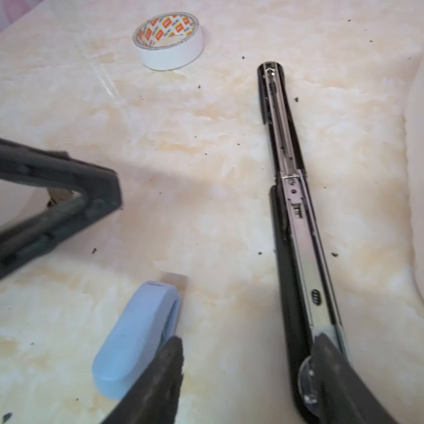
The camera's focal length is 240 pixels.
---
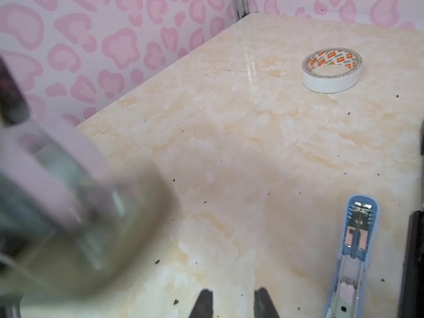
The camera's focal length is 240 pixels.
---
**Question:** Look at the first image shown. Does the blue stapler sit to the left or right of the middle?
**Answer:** left

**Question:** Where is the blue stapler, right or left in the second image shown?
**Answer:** right

